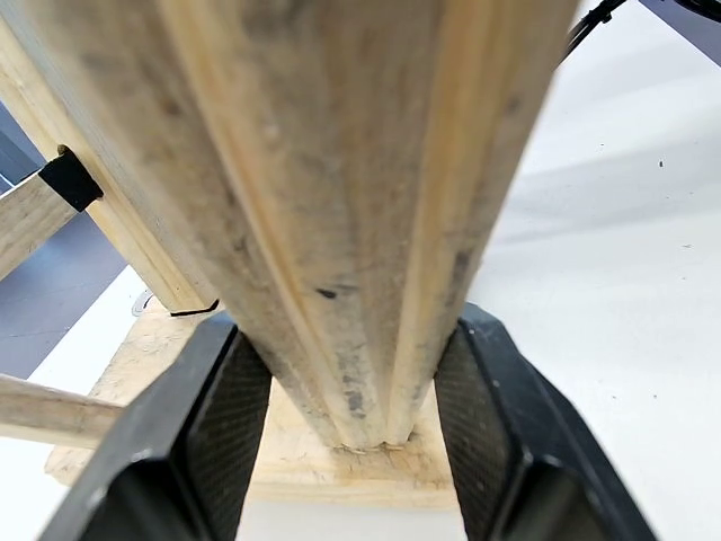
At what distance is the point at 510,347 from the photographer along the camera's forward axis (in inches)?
2.51

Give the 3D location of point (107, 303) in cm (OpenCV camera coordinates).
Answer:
(-27.5, 1.7, 37.3)

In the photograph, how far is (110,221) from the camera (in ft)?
0.650

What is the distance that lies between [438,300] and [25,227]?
0.645 ft

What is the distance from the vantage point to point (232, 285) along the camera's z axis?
0.188 feet

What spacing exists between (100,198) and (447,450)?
8.52 inches

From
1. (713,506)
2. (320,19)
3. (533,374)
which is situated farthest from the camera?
(713,506)

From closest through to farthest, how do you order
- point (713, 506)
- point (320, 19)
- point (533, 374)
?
1. point (320, 19)
2. point (533, 374)
3. point (713, 506)

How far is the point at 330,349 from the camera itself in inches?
2.69

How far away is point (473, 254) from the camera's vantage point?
0.183 ft

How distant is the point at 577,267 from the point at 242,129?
0.208m

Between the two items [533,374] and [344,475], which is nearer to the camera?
[533,374]

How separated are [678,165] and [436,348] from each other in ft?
0.826

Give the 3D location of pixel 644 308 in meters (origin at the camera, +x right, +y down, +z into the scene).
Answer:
(0.139, 0.010, 0.167)

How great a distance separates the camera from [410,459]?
115 millimetres

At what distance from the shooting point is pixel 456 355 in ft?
0.224

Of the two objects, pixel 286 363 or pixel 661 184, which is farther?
pixel 661 184

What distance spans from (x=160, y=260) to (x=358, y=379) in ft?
0.614

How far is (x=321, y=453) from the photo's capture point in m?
0.126

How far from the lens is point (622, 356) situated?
0.156 m

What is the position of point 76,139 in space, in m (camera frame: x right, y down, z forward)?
(-0.145, -0.076, 0.174)

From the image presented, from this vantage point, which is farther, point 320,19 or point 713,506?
point 713,506
